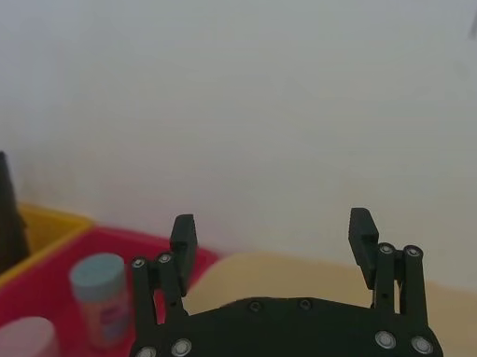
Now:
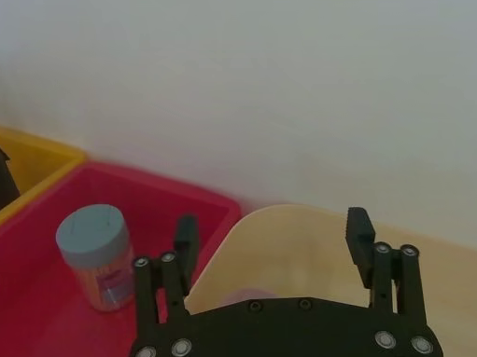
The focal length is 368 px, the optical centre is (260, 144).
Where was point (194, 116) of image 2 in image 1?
[183, 185]
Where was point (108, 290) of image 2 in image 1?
[108, 325]
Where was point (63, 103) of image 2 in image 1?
[79, 179]
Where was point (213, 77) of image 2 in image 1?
[198, 155]
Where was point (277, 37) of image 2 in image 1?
[242, 126]
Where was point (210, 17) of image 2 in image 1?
[197, 113]
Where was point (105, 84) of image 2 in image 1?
[116, 163]
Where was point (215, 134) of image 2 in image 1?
[198, 199]
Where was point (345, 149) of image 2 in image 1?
[294, 205]
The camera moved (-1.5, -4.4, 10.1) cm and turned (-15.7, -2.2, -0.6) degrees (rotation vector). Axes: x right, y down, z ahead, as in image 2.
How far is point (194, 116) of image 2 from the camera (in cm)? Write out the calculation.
Match in image 1: (183, 185)
Lens distortion: small
With the camera's turn undone = (183, 185) rotated by (15.7, 2.2, 0.6) degrees = (197, 83)
Disparity in y = 83 − 116 = -33 px
Pixels from centre = 83 − 144 = -61 px
Depth = (focal length × move down − pixels from centre × move ahead) ÷ disparity = (368 × (-4.4) − (-61) × 10.1) ÷ (-33) = (-1619.2 − (-616.1)) ÷ (-33) = -1003.1 ÷ (-33) = 30.4 cm
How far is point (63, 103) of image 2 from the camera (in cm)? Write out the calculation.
Match in image 1: (79, 179)
Lens distortion: small
With the camera's turn undone = (79, 179) rotated by (15.7, 2.2, 0.6) degrees = (94, 76)
Disparity in x = 94 − 63 = 31 px
Pixels from centre = 94 − 260 = -166 px
Depth = (focal length × move right − pixels from centre × move ahead) ÷ disparity = (368 × (-1.5) − (-166) × 10.1) ÷ 31 = (-552 − (-1676.6)) ÷ 31 = 1124.6 ÷ 31 = 36.3 cm
